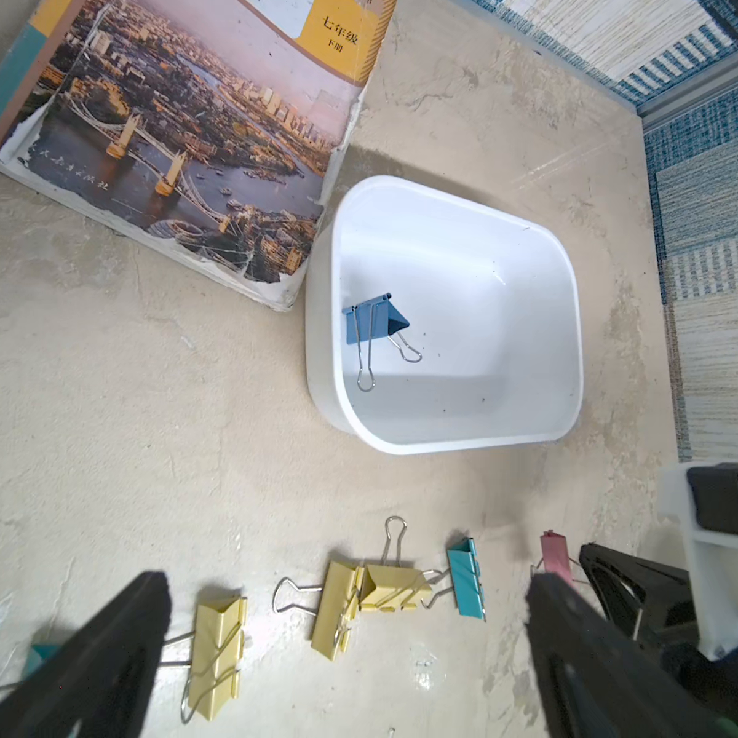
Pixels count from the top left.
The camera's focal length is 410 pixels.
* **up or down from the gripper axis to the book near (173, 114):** Up.
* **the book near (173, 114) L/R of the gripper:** Left.
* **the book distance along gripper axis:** 0.212 meters.
